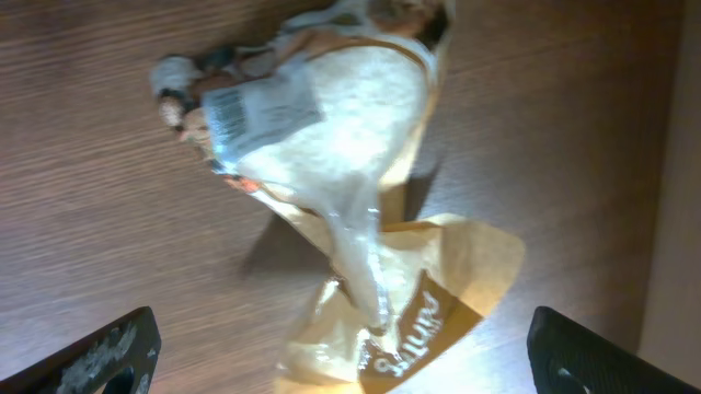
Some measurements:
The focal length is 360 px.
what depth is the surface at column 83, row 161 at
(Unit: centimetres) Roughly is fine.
About 17 cm from the camera.
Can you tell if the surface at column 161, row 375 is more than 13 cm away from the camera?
Yep.
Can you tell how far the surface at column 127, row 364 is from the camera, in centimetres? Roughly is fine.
About 8 cm.
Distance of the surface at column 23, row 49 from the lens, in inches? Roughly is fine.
That's 6 in.
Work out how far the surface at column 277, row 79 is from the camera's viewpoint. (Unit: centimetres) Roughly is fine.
15 cm, roughly.
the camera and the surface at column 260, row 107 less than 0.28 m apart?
Yep.
